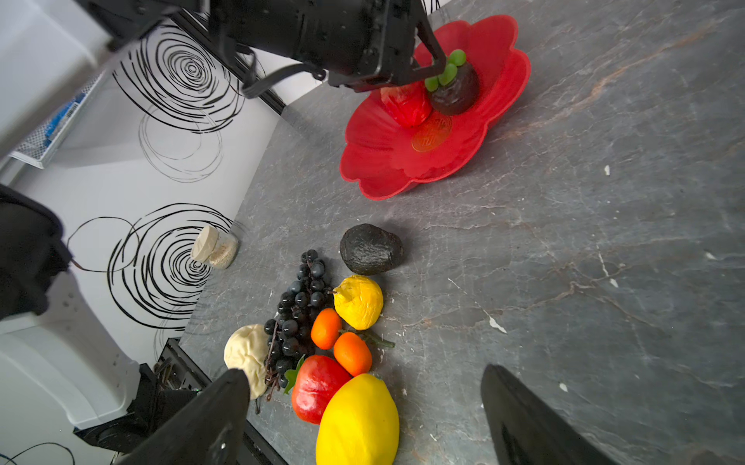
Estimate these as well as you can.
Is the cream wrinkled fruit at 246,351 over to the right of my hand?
No.
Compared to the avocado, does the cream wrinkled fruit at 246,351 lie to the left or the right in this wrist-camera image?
Left.
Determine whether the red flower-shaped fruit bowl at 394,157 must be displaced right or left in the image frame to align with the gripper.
Left.
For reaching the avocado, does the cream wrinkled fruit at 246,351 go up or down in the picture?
Up.
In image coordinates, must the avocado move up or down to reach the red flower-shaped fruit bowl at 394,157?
Up.
